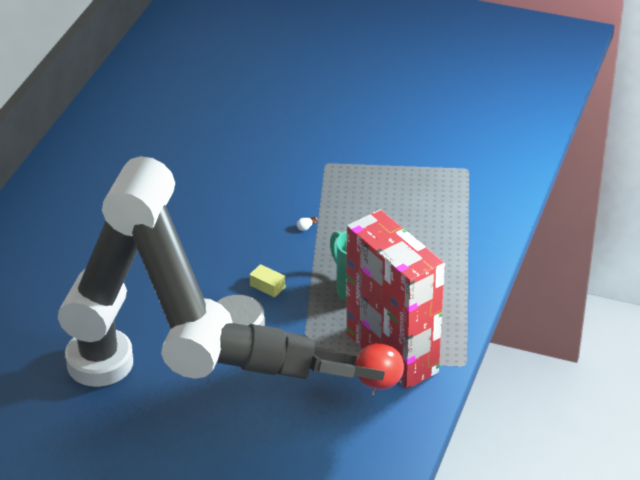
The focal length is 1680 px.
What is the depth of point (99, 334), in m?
2.456
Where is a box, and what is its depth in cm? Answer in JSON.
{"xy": [394, 294], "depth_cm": 242.8}
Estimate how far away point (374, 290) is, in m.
2.474
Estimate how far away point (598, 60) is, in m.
3.174
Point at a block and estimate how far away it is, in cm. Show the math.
Location: (267, 280)
Endpoints: (251, 273), (283, 288)
Size in the image = sqrt((283 - 251)**2 + (288 - 273)**2) = 35 px
Real size ~ 5.8 cm
Depth = focal length * real size / size in the image = 1680 * 5.8 / 35 = 278.4 cm
